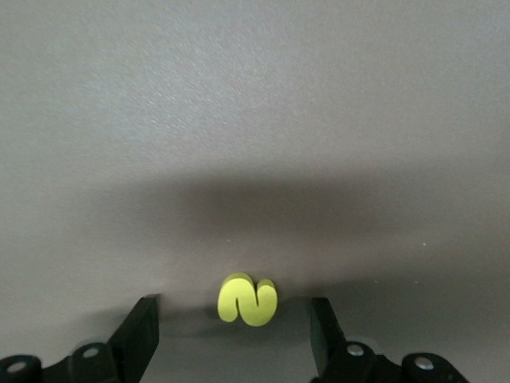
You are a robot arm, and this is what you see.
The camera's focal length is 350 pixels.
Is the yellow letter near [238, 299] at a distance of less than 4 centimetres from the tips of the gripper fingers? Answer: yes
